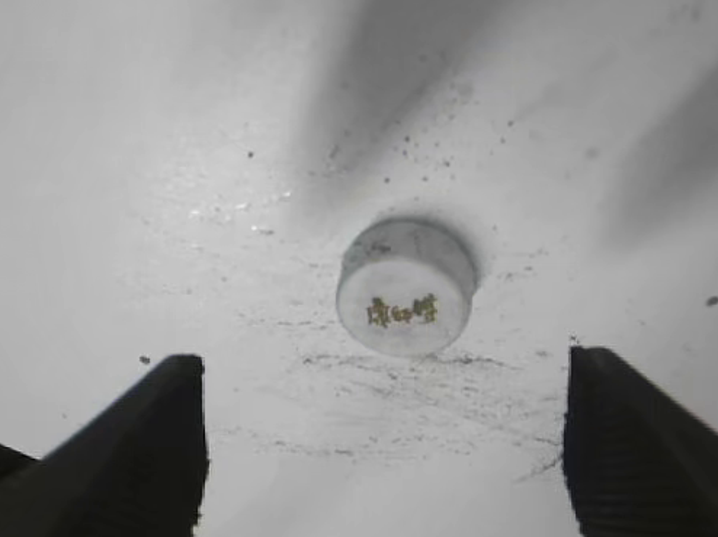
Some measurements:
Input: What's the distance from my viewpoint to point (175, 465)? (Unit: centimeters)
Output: 10.6 centimeters
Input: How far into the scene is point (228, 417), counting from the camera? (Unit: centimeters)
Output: 20.3 centimeters
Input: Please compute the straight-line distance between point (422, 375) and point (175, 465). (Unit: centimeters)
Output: 8.3 centimeters
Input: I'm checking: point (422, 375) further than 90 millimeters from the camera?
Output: Yes
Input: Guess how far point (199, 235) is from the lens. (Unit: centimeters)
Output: 16.3 centimeters
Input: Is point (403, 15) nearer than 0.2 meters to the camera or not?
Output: Yes
